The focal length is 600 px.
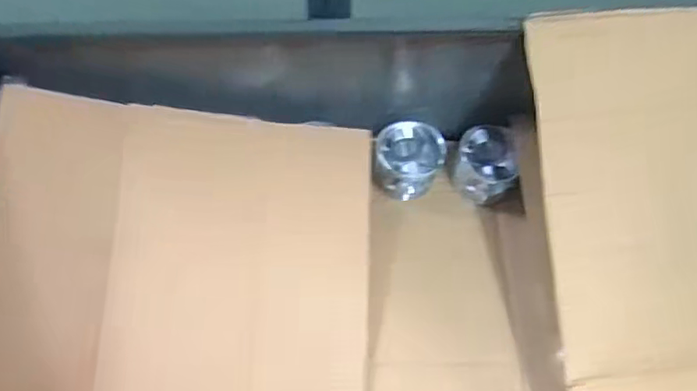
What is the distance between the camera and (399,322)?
2.552 ft

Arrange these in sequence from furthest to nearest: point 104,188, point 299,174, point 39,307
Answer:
1. point 299,174
2. point 104,188
3. point 39,307

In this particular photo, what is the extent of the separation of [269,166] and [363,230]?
15.1 cm

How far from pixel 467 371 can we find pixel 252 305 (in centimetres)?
28.3

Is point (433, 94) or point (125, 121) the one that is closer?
point (125, 121)

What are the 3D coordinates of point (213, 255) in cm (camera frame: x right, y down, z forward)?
(-16.8, 7.5, 74.0)

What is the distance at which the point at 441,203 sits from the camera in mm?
828

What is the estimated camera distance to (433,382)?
29.32 inches

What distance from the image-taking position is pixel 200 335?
711 millimetres

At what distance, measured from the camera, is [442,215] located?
826 mm

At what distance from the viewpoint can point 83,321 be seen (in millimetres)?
660

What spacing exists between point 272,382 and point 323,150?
30.2cm

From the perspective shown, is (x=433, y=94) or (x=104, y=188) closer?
(x=104, y=188)

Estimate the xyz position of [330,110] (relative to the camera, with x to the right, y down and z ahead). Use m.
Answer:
(-0.026, -0.121, 0.844)

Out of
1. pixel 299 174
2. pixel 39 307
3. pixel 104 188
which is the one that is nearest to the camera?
pixel 39 307

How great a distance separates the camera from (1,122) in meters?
0.666

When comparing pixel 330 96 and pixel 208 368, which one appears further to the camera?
pixel 330 96

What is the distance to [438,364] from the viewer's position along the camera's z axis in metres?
0.755

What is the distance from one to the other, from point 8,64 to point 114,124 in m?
0.131

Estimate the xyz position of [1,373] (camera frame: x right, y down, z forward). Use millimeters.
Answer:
(-354, 182, 608)

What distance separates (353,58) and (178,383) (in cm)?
46.4

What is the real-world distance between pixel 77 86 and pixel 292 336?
16.19 inches

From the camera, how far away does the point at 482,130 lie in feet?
2.736
